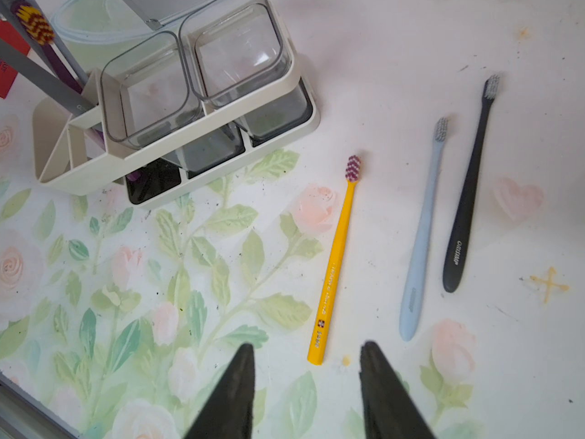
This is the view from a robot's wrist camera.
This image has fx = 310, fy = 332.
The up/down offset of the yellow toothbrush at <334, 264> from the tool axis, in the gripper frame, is 0.102 m down.
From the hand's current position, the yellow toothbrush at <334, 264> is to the right.
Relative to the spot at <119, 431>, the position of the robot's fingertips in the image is higher.
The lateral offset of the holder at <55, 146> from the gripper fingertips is 0.209 m to the left.
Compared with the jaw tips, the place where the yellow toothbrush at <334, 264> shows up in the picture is higher.
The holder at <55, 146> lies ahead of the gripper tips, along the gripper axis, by 0.173 m.
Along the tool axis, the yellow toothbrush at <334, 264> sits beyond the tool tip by 0.157 m.
